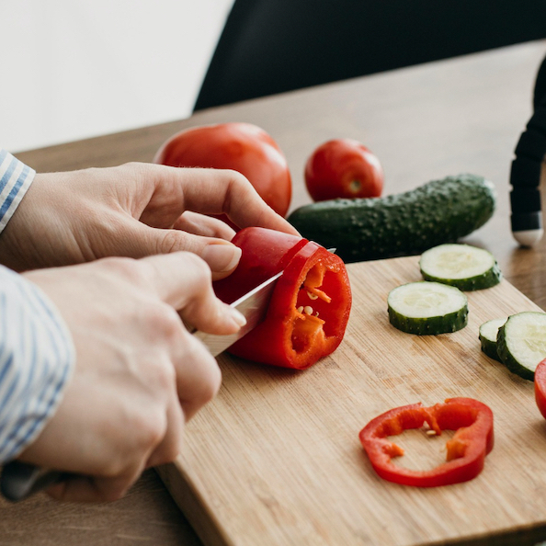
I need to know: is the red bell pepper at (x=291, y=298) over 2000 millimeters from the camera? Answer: No
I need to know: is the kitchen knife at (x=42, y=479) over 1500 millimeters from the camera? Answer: No
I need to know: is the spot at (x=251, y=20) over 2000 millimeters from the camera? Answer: No
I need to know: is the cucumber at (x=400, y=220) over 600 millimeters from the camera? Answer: Yes
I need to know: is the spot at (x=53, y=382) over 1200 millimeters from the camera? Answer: No
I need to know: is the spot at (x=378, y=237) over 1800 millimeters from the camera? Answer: No
